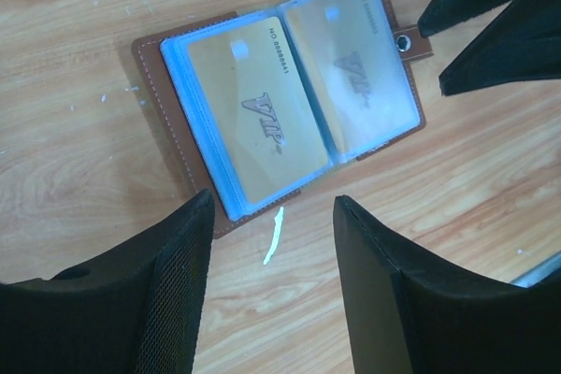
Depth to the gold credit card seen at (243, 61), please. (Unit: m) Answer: roughly 0.203 meters
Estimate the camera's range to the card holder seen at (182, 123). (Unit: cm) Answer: roughly 19.4 centimeters
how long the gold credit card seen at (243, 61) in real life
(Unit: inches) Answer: roughly 3.3 inches
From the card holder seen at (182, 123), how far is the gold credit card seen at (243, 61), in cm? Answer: roughly 4.4 centimeters
